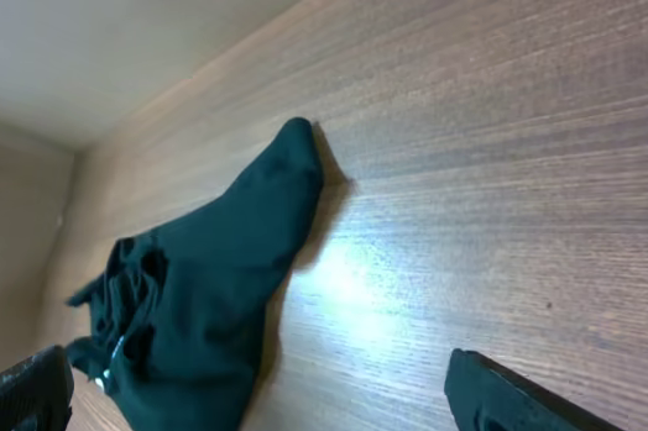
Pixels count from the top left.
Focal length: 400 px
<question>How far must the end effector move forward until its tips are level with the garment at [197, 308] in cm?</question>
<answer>approx. 25.9cm</answer>
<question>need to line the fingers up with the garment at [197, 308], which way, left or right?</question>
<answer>left</answer>
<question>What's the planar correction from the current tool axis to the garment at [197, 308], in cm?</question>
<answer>7.3cm to the left, 17.7cm down</answer>
